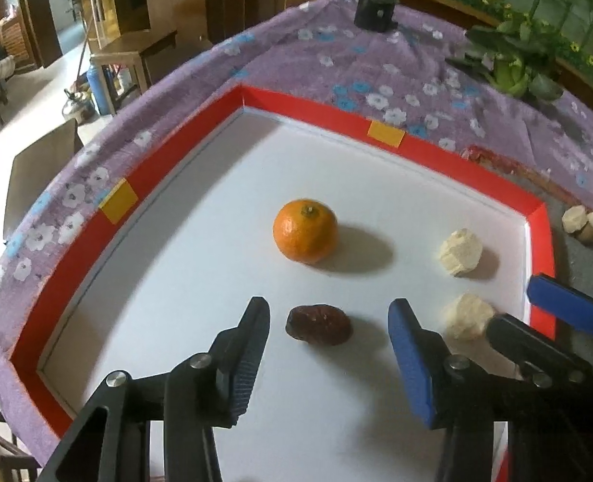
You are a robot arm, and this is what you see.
Please tell me the depth of point (223, 177) as seen from the camera. Measure in centimeters.
19.3
Quick one: depth of the dried date at (320, 324) in centimeters?
12.7
I'm trying to figure out if point (218, 379) or point (391, 295) is closer to the camera. Which?
point (218, 379)
